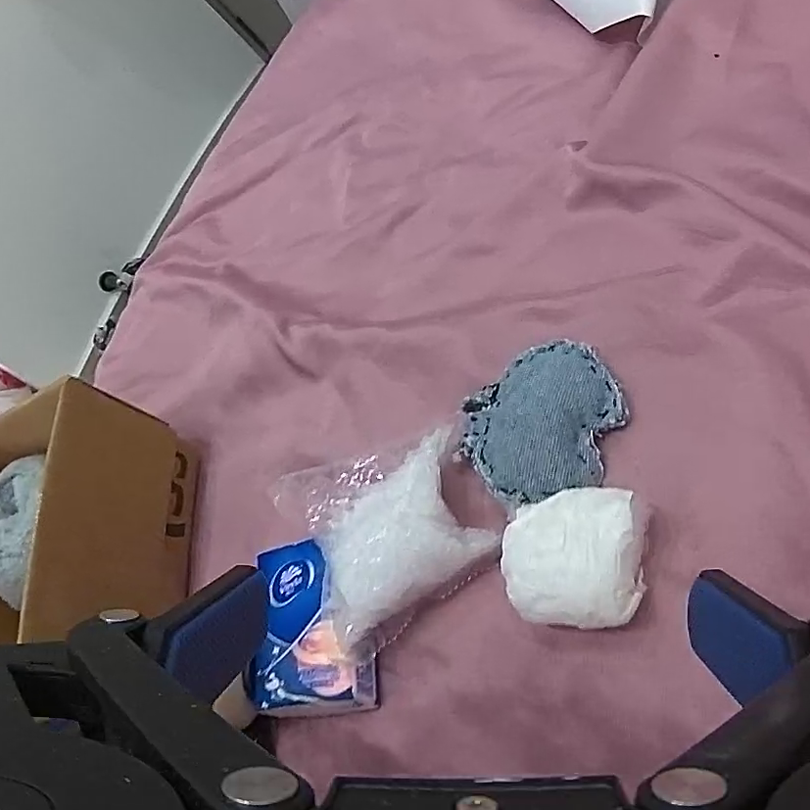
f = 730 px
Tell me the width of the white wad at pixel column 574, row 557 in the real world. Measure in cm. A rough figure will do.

4 cm wide.

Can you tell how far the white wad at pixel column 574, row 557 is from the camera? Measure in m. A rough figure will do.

I'd say 0.22 m.

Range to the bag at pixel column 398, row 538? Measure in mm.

Its depth is about 253 mm.

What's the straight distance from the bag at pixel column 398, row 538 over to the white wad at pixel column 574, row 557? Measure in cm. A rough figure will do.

Just about 7 cm.

